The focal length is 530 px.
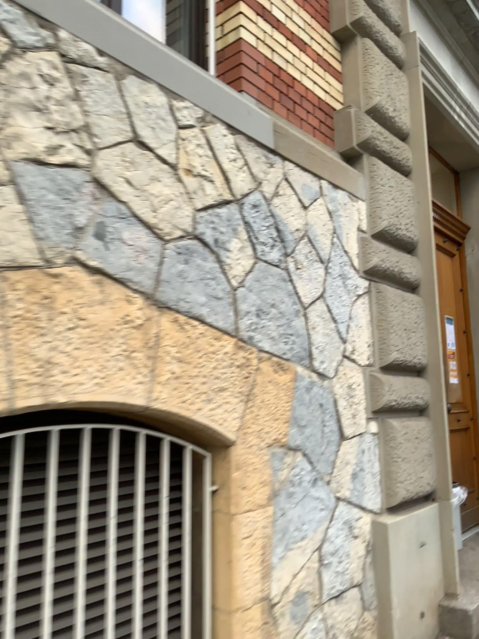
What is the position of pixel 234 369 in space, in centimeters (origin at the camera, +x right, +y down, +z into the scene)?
(-2, 23, 212)

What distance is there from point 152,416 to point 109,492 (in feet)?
0.96

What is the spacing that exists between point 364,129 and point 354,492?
2.10 m

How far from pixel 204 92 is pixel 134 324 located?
1074mm

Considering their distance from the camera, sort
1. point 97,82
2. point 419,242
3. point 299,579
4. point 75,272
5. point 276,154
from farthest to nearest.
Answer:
point 419,242, point 276,154, point 299,579, point 97,82, point 75,272

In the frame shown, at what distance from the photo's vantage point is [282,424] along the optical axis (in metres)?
2.32

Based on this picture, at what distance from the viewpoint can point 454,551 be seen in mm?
3184

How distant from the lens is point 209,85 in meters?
2.29

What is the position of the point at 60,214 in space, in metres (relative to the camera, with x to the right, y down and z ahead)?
(-0.55, -0.30, 1.62)

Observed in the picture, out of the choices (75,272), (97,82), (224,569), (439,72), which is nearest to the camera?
(75,272)

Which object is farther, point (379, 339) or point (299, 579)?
point (379, 339)

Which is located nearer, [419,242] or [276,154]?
[276,154]

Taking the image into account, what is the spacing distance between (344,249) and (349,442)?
3.39ft

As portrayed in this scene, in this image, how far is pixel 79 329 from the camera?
5.30 feet

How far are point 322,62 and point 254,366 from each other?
206cm

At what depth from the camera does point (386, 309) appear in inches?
120

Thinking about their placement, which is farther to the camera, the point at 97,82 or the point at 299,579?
the point at 299,579

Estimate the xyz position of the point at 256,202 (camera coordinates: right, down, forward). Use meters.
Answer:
(0.08, -0.50, 2.38)

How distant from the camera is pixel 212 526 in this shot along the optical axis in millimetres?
2033

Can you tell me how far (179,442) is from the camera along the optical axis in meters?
2.06

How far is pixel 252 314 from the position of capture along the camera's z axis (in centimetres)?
225

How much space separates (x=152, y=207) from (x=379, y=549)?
2080mm

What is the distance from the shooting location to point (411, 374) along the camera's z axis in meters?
3.14
